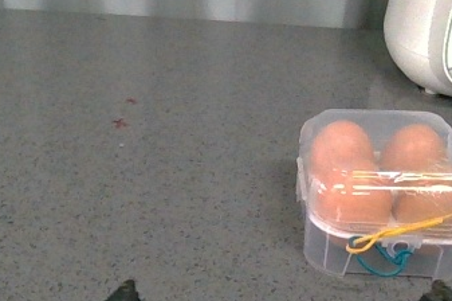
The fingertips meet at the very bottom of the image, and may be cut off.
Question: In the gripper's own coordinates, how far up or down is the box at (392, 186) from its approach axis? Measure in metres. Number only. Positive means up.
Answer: -0.076

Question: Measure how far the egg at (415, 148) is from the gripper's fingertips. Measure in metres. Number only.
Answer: 0.257

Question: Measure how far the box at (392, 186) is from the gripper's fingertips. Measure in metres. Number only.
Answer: 0.206

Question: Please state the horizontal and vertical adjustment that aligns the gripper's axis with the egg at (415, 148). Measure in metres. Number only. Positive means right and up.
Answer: (0.107, -0.076)

